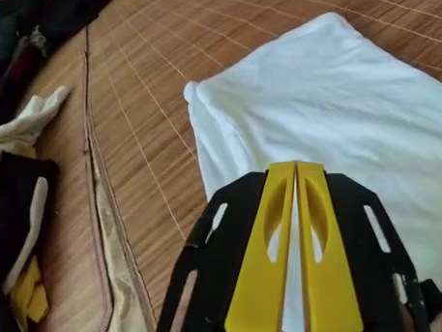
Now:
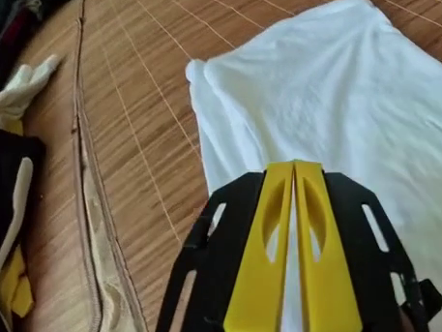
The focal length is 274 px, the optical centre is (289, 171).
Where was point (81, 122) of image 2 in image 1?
[92, 144]
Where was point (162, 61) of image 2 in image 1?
[163, 86]
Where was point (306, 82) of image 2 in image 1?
[288, 92]
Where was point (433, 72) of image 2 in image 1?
[400, 71]
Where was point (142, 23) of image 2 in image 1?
[144, 54]
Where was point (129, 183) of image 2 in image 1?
[137, 191]
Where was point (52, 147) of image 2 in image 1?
[66, 168]
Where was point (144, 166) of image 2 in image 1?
[151, 175]
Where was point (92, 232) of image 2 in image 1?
[104, 237]
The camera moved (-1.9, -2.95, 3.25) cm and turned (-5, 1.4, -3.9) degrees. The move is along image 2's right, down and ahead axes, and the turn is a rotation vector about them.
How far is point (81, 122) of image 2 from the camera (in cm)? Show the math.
Same point in image 1: (92, 144)
Lens distortion: too large to triangulate
Depth ≈ 36.0 cm
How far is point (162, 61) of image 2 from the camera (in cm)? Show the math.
Same point in image 1: (163, 86)
Lens distortion: too large to triangulate
Depth ≈ 37.9 cm
